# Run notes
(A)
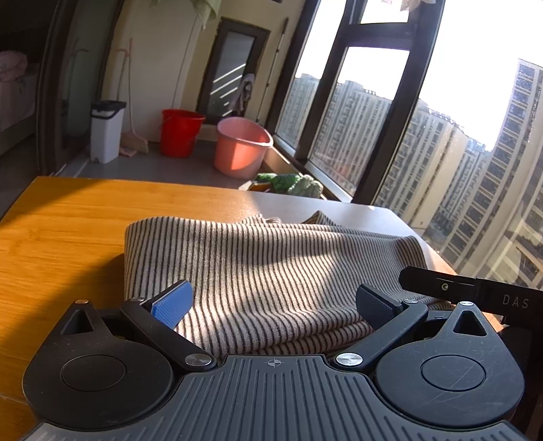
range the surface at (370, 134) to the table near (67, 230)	1.344 metres.
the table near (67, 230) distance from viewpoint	0.175 metres.
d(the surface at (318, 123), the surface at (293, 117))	0.437 metres.
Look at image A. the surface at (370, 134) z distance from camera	1.225 metres.
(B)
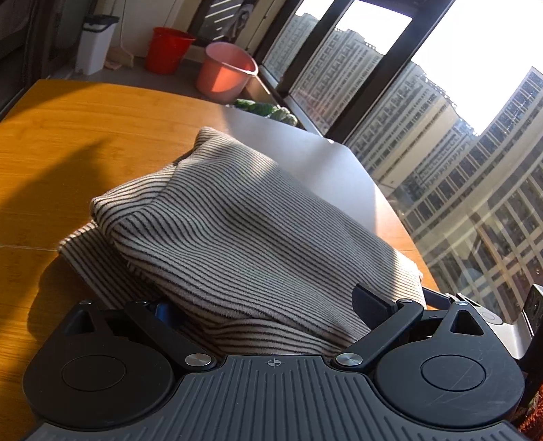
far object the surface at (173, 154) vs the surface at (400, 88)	The surface at (400, 88).
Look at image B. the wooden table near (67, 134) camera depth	0.183 metres.
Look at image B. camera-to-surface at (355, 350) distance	0.064 metres.
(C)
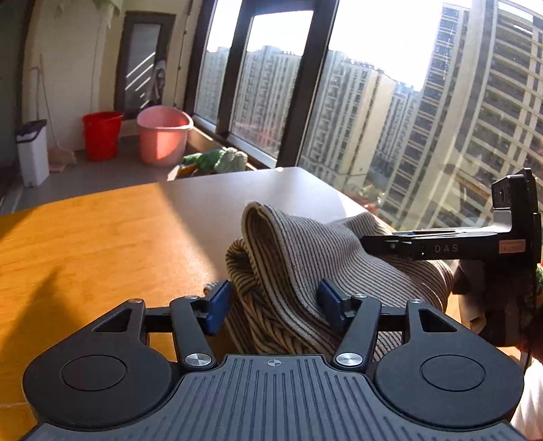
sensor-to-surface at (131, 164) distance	1.606 metres.
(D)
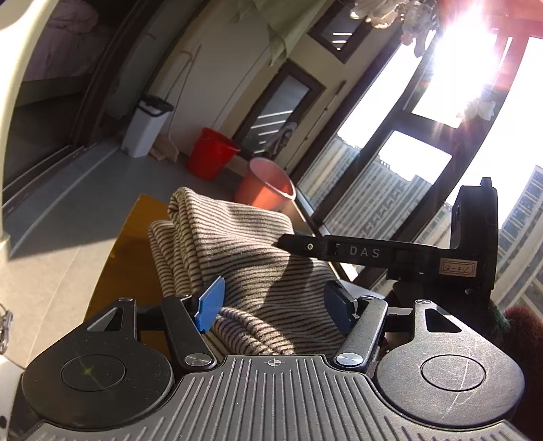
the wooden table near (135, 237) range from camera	0.211 metres.
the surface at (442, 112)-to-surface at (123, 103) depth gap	0.370 metres.
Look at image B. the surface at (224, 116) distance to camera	0.348 metres.
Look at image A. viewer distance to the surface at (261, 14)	1.656 metres.
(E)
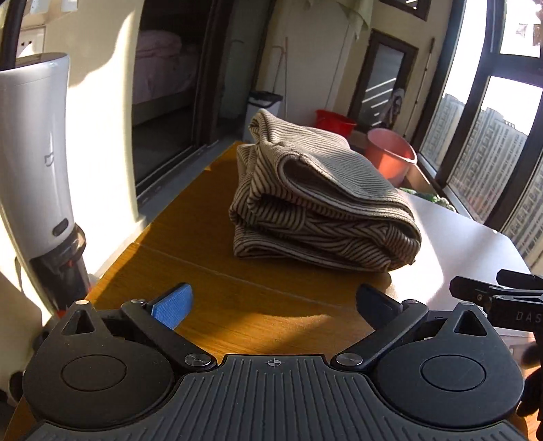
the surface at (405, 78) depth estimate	1.651 metres.
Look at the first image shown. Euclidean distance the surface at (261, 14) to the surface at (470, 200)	2.074 metres.
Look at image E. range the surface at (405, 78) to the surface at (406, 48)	0.267 metres.
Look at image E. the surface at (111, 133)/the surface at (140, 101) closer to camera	The surface at (111, 133).
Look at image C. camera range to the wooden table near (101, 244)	0.223 metres.
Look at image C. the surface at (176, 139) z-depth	1.621 metres.
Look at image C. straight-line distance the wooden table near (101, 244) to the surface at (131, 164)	1.663 metres.
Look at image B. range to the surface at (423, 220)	0.901 metres.
